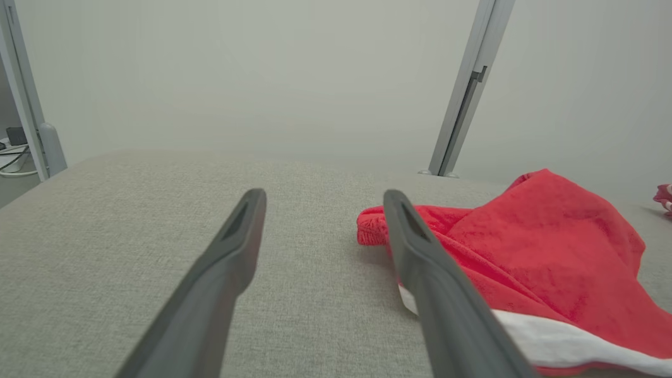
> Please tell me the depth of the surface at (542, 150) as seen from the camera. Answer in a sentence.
The z-distance from the camera to the surface at (542, 150) is 762 mm.
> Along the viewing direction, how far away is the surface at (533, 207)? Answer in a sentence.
From the lens, the surface at (533, 207) is about 260 mm away.
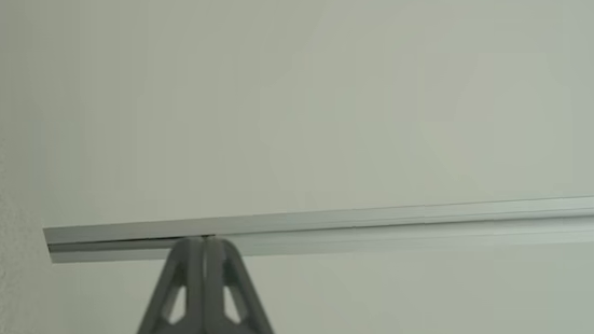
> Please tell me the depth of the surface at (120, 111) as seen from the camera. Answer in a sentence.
The z-distance from the camera to the surface at (120, 111) is 677 mm.
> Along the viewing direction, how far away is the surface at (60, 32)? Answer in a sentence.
From the lens, the surface at (60, 32) is about 633 mm away.
